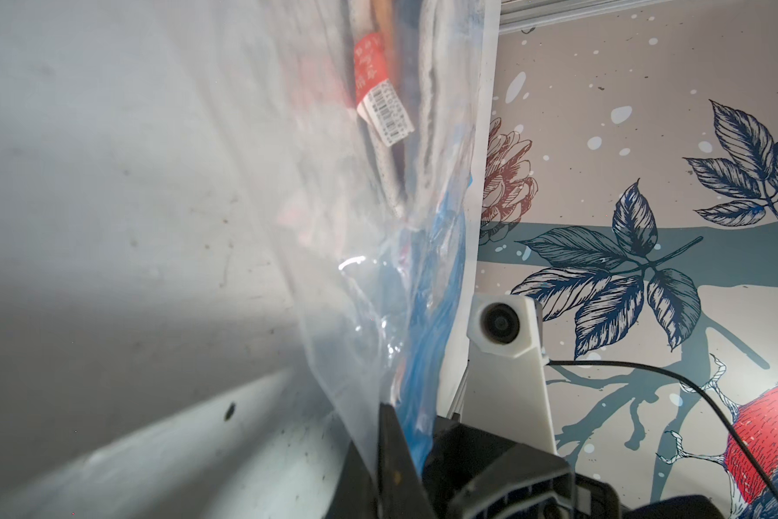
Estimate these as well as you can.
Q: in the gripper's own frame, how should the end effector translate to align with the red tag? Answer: left: 2 millimeters, up: 98 millimeters
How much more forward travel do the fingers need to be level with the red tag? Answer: ~63 millimeters
